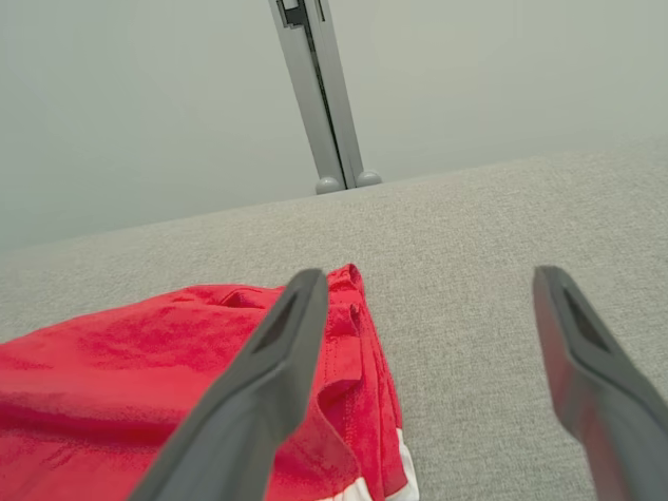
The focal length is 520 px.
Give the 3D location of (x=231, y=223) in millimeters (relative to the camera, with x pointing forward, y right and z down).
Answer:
(463, -85, -23)

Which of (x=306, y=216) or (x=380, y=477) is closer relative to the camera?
(x=380, y=477)

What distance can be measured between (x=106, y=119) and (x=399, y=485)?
762 mm

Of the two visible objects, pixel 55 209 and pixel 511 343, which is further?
pixel 55 209

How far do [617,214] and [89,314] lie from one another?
1.139 ft

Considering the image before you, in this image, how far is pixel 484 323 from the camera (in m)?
0.274

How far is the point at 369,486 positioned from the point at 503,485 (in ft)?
0.174

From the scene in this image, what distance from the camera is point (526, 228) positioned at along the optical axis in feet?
1.124

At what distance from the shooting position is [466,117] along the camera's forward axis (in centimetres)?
76.1

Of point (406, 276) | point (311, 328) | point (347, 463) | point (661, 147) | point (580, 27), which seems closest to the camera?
point (311, 328)

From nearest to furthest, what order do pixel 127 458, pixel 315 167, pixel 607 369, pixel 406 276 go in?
pixel 607 369 < pixel 127 458 < pixel 406 276 < pixel 315 167

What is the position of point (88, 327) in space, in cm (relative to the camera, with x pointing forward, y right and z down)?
(32.6, -14.1, 4.5)

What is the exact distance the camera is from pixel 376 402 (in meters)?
0.231

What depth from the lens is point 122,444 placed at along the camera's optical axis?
251mm

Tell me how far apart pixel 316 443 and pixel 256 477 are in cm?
13.4

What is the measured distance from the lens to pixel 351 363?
257 millimetres

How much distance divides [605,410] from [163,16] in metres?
0.789

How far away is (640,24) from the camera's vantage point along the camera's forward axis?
666 millimetres

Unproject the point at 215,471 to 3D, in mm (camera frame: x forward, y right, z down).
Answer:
(69, -14, 28)

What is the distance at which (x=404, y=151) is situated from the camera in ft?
2.618

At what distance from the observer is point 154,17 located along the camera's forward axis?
734 mm

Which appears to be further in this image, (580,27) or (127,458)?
(580,27)
